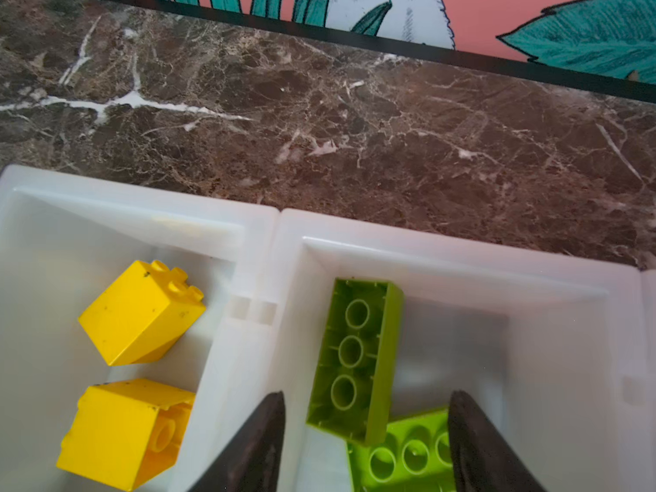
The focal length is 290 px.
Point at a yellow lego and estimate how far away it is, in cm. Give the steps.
Pixel: (147, 307)
Edges: (112, 284), (172, 344)
Size in pixels = √((172 - 112)² + (344 - 284)²) = 85 px
Physical size ≈ 4.3 cm
Depth = focal length × physical size / size in pixels = 290 × 4.3 / 85 = 14.7 cm
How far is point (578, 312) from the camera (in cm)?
10.2
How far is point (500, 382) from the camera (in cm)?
15.3
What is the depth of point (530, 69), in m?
0.23
